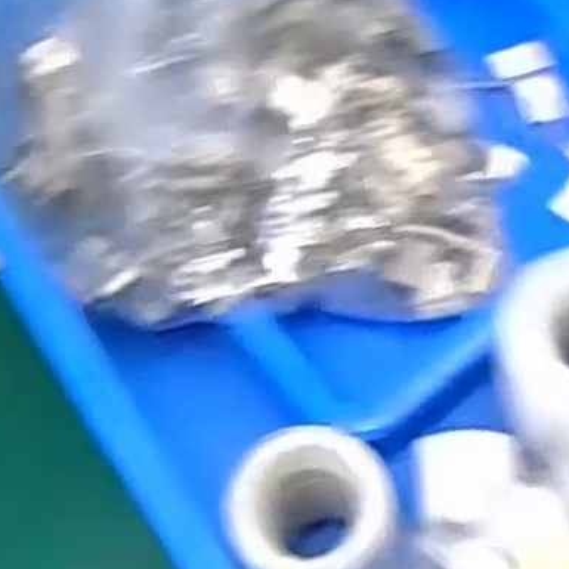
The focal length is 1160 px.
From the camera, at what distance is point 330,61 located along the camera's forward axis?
16.42 inches

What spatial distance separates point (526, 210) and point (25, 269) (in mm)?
172

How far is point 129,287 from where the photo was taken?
1.279 ft

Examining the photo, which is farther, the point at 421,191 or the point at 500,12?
the point at 500,12

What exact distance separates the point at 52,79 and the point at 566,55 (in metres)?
0.188

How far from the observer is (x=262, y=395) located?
1.290 feet

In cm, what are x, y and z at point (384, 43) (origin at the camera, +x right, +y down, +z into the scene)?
(3.6, -8.7, 41.6)

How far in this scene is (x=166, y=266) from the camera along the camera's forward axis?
0.390 meters

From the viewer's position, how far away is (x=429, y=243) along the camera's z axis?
1.274 feet

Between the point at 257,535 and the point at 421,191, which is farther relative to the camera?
the point at 421,191

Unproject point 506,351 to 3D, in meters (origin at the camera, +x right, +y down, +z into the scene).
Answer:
(0.065, 0.020, 0.342)

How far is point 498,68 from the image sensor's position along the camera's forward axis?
17.13 inches

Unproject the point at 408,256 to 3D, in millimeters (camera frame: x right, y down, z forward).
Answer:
(42, -9, 388)

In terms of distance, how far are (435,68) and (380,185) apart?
6.1 cm

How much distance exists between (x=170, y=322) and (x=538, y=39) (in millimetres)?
176

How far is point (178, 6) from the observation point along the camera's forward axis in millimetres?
386

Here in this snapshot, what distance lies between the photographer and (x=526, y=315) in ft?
1.117

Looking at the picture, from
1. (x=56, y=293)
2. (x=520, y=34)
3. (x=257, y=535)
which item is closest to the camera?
(x=257, y=535)

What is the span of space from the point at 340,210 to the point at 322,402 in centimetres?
6.4

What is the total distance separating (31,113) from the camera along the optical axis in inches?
16.04

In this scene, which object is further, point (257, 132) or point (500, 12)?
point (500, 12)

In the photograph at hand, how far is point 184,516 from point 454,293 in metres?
0.119

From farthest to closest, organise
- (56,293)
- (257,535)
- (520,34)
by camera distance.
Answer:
1. (520,34)
2. (56,293)
3. (257,535)
